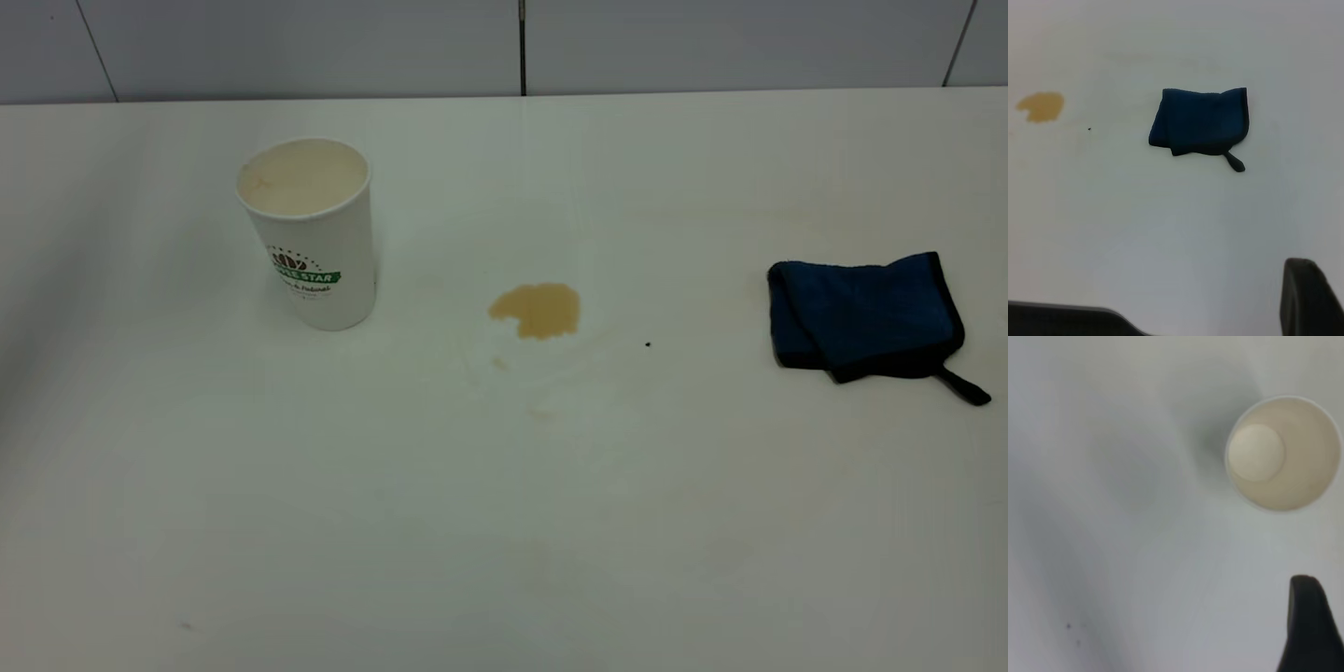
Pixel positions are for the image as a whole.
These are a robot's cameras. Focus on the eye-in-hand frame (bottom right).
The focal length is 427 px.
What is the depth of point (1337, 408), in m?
0.44
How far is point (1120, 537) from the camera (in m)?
0.44
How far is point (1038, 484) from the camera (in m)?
0.42
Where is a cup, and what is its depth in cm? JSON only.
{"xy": [1283, 451], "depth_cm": 44.4}
